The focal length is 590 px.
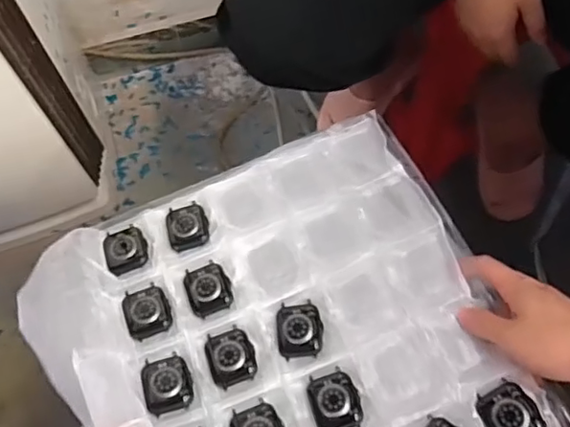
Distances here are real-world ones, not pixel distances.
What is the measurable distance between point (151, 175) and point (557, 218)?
731mm

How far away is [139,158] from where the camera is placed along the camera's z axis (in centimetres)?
110.9

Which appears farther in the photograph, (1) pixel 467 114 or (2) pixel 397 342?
(1) pixel 467 114

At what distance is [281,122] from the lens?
113.5cm

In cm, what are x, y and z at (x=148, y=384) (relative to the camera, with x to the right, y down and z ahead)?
(-10.6, 13.4, 46.7)

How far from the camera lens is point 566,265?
1.02 m

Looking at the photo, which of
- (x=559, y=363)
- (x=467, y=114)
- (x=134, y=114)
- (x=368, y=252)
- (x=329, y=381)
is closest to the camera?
(x=559, y=363)

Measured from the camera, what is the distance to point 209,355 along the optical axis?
19.14 inches

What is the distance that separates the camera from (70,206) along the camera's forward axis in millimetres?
1018

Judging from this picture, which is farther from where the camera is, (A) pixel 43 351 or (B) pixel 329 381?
(A) pixel 43 351

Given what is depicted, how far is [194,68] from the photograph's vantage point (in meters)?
1.19

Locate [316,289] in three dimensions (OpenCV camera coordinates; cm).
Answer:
(2.7, 6.5, 50.3)

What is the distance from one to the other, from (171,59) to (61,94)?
1.222 ft

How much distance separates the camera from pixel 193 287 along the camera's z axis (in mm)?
511

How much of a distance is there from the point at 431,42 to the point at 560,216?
0.39 m

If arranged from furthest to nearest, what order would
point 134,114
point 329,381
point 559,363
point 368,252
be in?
point 134,114
point 368,252
point 329,381
point 559,363

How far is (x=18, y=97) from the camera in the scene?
0.75 meters

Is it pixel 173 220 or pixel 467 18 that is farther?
pixel 467 18

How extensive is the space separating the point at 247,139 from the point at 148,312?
67.0 cm

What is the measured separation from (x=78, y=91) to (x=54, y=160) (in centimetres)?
12.3

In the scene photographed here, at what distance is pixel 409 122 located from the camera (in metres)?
0.96

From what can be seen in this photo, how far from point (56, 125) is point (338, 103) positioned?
470 mm

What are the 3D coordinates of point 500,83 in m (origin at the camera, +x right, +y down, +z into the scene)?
(0.313, -0.189, 0.846)
